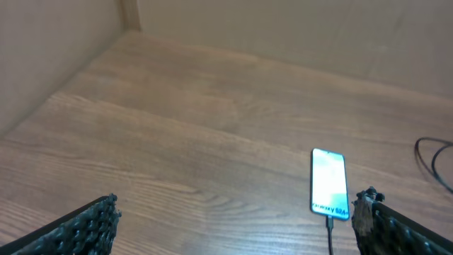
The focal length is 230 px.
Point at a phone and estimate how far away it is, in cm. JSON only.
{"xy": [329, 199], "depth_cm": 47.4}
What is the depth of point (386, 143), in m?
0.595
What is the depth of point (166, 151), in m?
0.523
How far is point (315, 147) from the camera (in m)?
0.567
